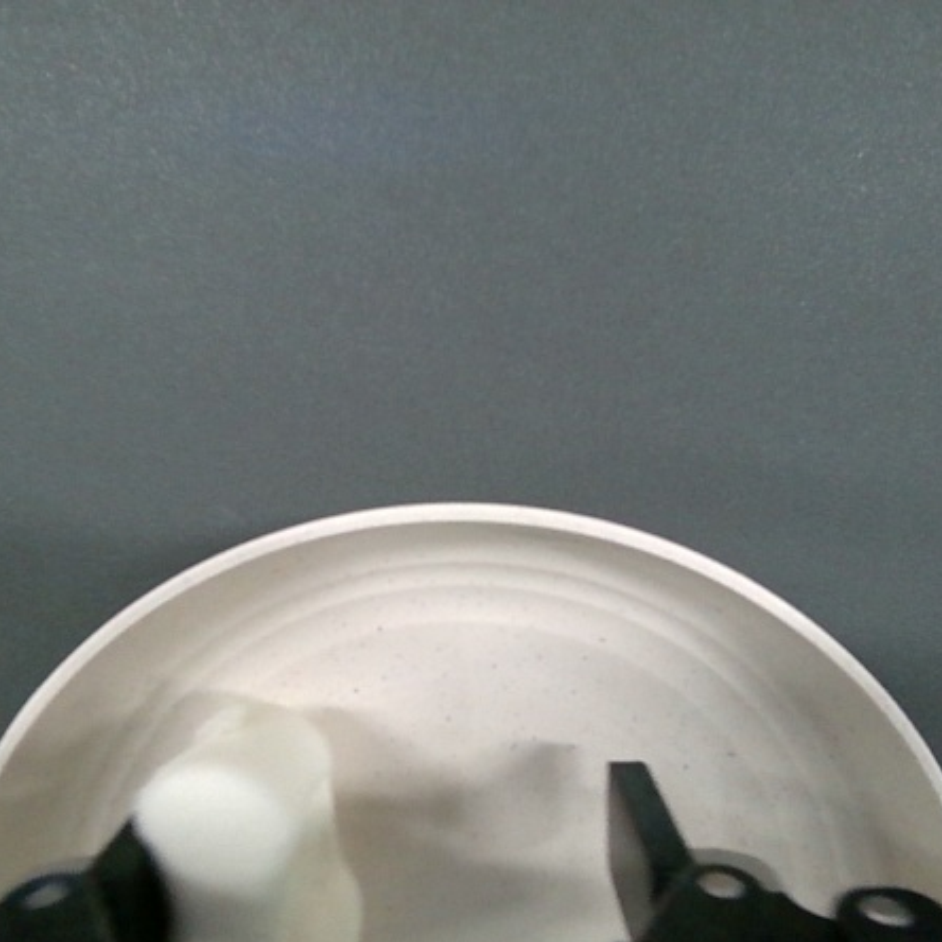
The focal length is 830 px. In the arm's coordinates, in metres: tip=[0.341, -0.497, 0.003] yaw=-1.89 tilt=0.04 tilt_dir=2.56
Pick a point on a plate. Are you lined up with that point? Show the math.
Plate: pixel (478, 535)
Going straight down, the gripper lands at: (414, 806)
Offset right in the picture ≈ 0.014 m
Offset up in the picture ≈ 0.058 m
Picture right, in the arm's axes = (cos(yaw), sin(yaw)) = (cos(-1.89), sin(-1.89)) = (-0.314, -0.949)
Picture up, in the arm's axes = (-sin(yaw), cos(yaw)) = (0.949, -0.314)
Move = offset right × picture right + offset up × picture up = 0.014 × (-0.314, -0.949) + 0.058 × (0.949, -0.314) = (0.051, -0.031) m
Goal = tip + move = (0.341, -0.497) + (0.051, -0.031) = (0.392, -0.528) m
Distance to move = √(0.051² + (-0.031)²) = 0.060 m
Lined up (within 0.02 m)? 0.060 ≥ 0.02, so no
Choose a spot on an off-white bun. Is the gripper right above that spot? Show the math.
Off-white bun: pixel (249, 860)
Going straight down, the gripper lands at: (414, 806)
Offset right in the picture ≈ -0.022 m
Offset up in the picture ≈ 0.013 m, after correcting for the viewing angle (in raw pixels, the point is below the landing spot)
Picture right, in the arm's axes = (cos(yaw), sin(yaw)) = (cos(-1.89), sin(-1.89)) = (-0.314, -0.949)
Picture up, in the arm's axes = (-sin(yaw), cos(yaw)) = (0.949, -0.314)
Move = offset right × picture right + offset up × picture up = -0.022 × (-0.314, -0.949) + 0.013 × (0.949, -0.314) = (0.019, 0.017) m
Goal = tip + move = (0.341, -0.497) + (0.019, 0.017) = (0.360, -0.480) m
Distance to move = √(0.019² + 0.017²) = 0.025 m
Lined up (within 0.02 m)? 0.025 ≥ 0.02, so no
